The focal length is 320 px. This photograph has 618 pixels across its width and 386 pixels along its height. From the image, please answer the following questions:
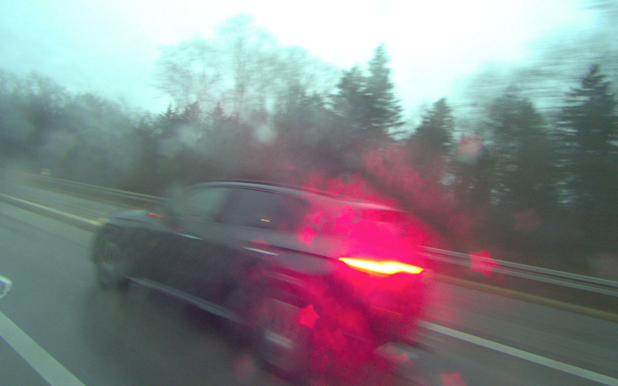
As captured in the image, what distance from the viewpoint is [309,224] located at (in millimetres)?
3082

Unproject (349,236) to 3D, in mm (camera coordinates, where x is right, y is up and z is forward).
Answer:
(318, -272, 2589)

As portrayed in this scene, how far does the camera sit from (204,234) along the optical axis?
11.0 ft

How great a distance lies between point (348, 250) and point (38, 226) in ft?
28.6

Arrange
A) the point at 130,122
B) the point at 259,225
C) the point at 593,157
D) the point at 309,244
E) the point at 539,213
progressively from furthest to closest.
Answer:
the point at 130,122 → the point at 539,213 → the point at 593,157 → the point at 259,225 → the point at 309,244

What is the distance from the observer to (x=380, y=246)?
2178 millimetres

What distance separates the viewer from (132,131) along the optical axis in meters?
29.3

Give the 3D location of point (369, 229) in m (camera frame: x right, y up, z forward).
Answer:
(0.46, -0.21, 2.50)

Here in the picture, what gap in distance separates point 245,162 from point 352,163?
17.9m

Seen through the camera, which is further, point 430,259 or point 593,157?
point 593,157

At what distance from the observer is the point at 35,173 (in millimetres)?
21698

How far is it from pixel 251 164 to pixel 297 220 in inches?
716

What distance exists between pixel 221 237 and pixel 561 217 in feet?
78.8

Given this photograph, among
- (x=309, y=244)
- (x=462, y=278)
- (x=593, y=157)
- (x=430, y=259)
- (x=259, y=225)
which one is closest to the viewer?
(x=430, y=259)

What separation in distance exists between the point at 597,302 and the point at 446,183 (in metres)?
6.45

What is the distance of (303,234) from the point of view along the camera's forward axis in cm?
314

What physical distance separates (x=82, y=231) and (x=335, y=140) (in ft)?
202

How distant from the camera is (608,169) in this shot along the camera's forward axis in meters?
17.9

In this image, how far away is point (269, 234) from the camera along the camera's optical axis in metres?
3.21

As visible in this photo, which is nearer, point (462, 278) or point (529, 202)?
point (462, 278)

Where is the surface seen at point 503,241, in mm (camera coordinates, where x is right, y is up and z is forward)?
(7507, -1491, 12320)

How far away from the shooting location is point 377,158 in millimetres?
35604

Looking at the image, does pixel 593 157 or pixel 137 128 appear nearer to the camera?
pixel 593 157
